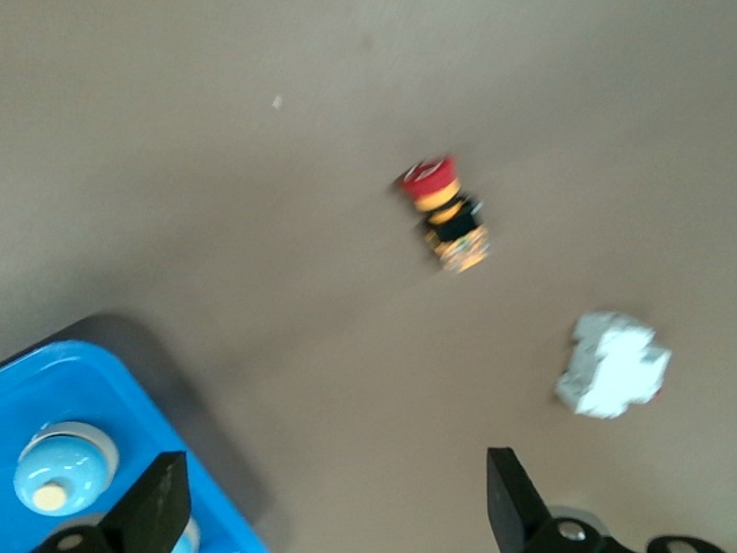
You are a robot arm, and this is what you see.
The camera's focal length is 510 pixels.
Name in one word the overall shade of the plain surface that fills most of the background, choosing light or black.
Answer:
Light
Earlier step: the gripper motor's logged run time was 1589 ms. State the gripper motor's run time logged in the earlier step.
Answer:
The gripper motor's logged run time was 1589 ms.
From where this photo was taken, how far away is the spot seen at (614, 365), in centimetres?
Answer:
40.7 centimeters
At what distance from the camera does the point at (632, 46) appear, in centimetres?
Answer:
36.6 centimeters
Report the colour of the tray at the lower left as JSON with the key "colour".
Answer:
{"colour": "blue"}
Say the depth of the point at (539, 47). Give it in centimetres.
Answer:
35.5 centimeters
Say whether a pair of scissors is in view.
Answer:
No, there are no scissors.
